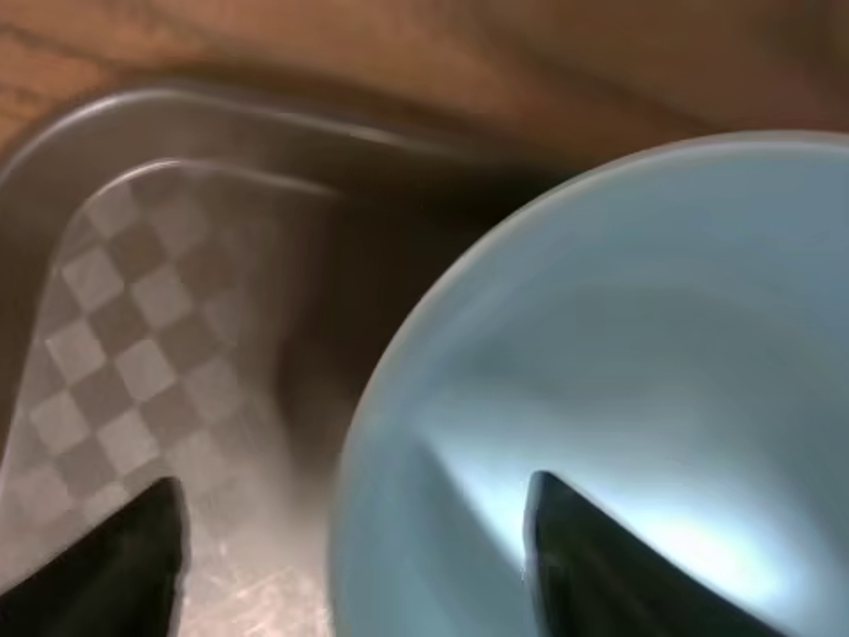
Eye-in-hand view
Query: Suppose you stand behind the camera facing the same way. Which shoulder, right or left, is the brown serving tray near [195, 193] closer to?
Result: Left.
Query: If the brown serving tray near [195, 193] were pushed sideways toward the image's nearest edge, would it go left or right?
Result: Left.
